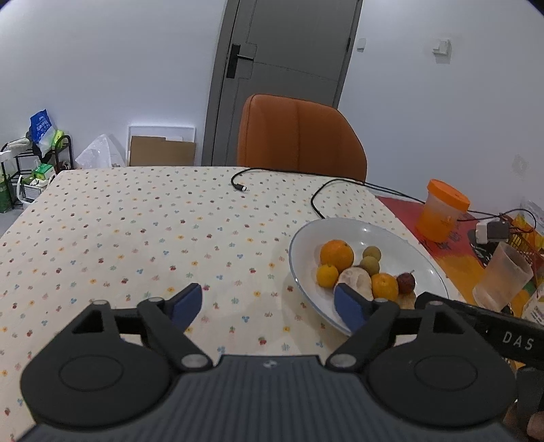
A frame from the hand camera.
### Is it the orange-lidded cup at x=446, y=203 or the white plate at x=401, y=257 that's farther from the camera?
The orange-lidded cup is farther.

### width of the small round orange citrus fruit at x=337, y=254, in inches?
Roughly 1.6 in.

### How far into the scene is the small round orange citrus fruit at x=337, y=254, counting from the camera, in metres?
Looks like 0.279 m.

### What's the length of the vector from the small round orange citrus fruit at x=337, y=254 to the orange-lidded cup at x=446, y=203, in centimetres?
28.6 cm or so.

